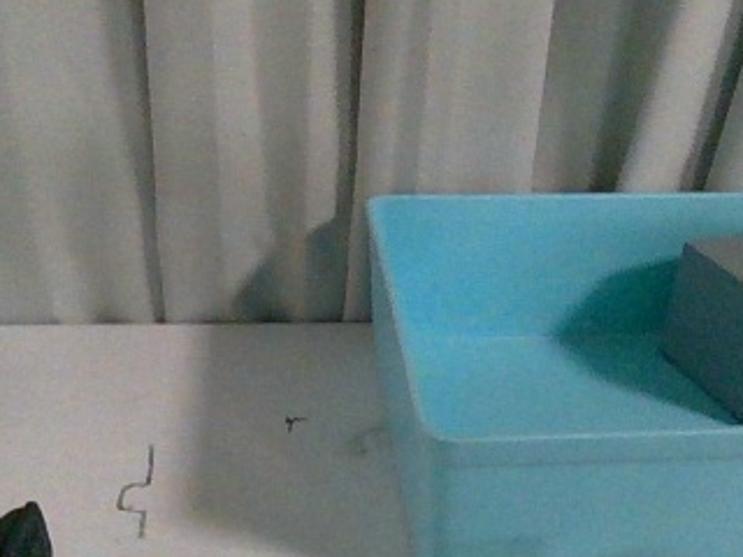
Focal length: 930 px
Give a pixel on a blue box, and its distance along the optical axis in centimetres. column 625, row 500, 39 centimeters
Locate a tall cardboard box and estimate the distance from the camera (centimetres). Can't see any tall cardboard box
